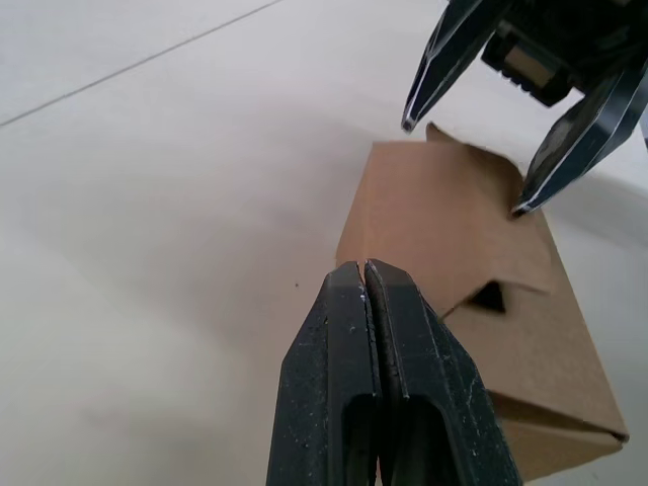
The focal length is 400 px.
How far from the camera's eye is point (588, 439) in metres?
0.088

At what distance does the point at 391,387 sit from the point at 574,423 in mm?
56

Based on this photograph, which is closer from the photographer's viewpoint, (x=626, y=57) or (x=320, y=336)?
(x=320, y=336)

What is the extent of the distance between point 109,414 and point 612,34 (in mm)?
200

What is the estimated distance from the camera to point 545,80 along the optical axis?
0.148m

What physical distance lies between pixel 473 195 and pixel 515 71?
68 mm

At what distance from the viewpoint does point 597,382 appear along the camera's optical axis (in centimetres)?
9.5

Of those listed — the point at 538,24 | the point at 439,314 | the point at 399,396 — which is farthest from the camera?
the point at 538,24

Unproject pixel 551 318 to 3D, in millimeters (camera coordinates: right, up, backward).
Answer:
(59, -20, -104)

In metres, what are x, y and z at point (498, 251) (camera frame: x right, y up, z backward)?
(0.047, -0.002, -0.107)

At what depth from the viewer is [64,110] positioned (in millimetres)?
228

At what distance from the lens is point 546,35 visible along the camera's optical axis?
0.432 feet

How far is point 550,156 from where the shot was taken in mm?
125

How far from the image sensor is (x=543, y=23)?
130mm

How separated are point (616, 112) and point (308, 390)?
117mm

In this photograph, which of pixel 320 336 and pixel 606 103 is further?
pixel 606 103

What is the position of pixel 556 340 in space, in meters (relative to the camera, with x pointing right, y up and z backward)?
(0.059, -0.025, -0.100)

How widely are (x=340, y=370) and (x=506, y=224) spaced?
0.079 metres

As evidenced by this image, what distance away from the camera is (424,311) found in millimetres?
71

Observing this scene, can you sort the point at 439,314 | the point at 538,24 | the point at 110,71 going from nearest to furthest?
the point at 439,314, the point at 538,24, the point at 110,71

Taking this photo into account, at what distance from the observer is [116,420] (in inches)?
4.99

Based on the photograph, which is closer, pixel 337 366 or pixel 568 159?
pixel 337 366

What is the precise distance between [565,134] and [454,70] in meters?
0.041
